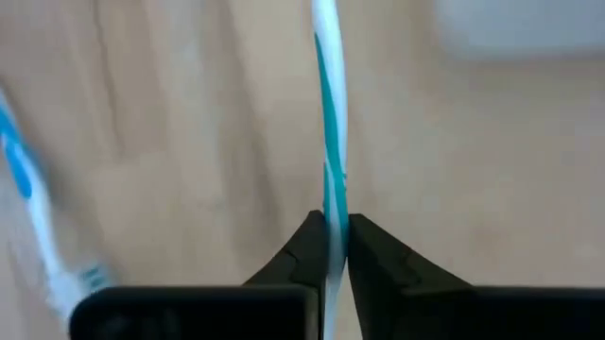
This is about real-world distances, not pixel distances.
### Please compute the straight-line distance between the point at (x=233, y=144) and the point at (x=591, y=275). Tell me briefly.
That's roughly 7.2 in.

### Give me the depth of the point at (x=591, y=275). Tell me briefly.
Approximately 5.7 in.

### What's the camera depth reading for the point at (x=233, y=144)? Tell me briefly.
That's 5.8 in.

### How much distance separates the camera from the point at (x=379, y=280)? Tell me briefly.
About 2.7 in.

